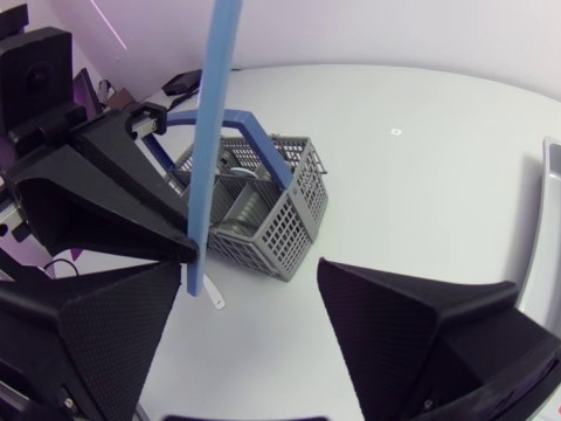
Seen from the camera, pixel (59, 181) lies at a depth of 7.6cm.
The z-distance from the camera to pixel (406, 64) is 55.2cm.
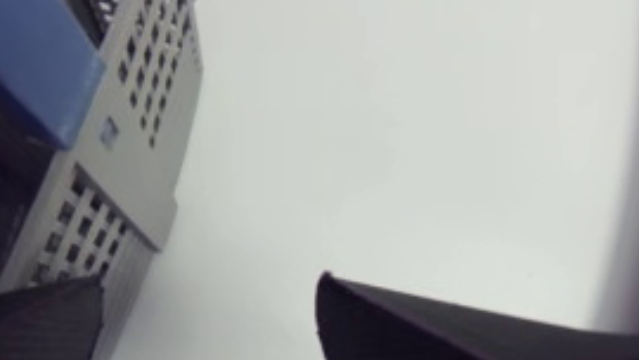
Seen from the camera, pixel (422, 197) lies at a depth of 22.0cm.
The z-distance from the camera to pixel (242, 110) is 22.2cm.
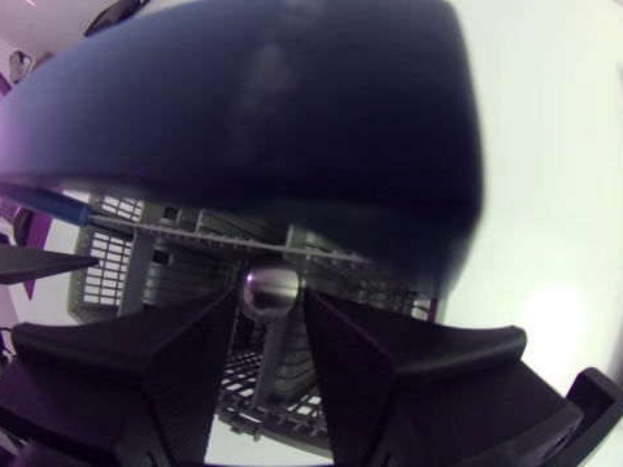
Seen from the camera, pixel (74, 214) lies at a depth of 15.5cm.
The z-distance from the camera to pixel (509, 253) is 18.2cm.
